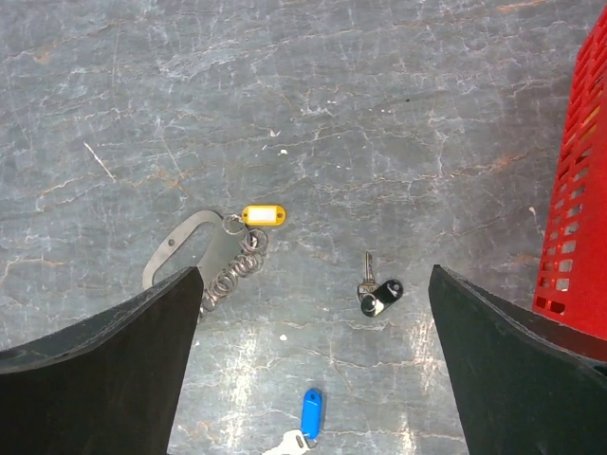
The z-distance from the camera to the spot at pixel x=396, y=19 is 448 millimetres.
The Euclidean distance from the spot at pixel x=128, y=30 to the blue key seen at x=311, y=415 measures 504 millimetres.
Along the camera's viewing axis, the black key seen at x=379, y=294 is 420 millimetres out.
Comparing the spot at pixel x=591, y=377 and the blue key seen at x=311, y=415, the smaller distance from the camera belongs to the spot at pixel x=591, y=377.
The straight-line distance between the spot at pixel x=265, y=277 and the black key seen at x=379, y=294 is 125 millimetres.
